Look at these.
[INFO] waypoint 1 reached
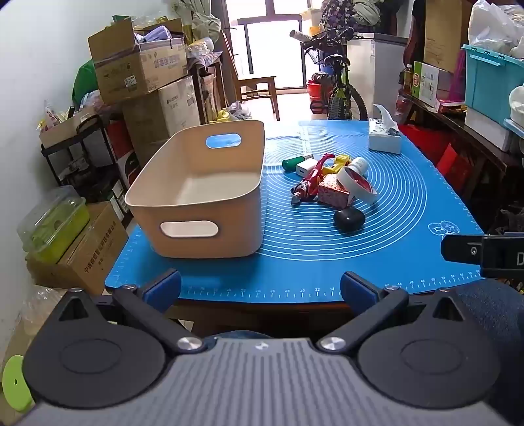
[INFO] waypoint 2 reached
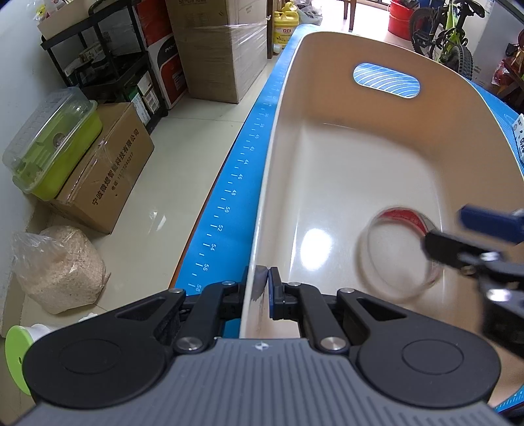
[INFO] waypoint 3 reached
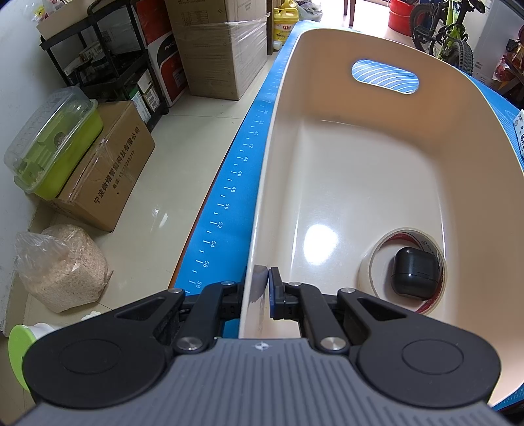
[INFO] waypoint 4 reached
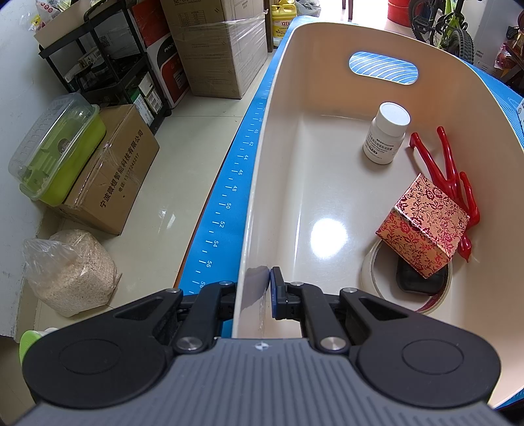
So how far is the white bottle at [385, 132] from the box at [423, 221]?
9.5 cm
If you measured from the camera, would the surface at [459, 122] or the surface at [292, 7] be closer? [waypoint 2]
the surface at [459, 122]
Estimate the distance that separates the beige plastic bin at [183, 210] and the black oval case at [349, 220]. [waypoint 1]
24.5 cm
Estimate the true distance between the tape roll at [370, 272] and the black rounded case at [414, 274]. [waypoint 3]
4.0 cm
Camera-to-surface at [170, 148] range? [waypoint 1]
46.0 cm
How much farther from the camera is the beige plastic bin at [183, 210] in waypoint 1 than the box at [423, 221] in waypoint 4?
13.4 cm
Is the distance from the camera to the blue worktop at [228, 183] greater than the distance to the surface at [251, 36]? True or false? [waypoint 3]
false
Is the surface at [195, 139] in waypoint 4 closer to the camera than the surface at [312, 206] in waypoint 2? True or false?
false
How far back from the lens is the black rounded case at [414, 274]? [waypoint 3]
16.9 cm
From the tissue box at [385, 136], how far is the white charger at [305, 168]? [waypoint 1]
25.4 cm
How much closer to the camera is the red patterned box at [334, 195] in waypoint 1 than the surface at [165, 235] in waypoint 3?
27.8 cm
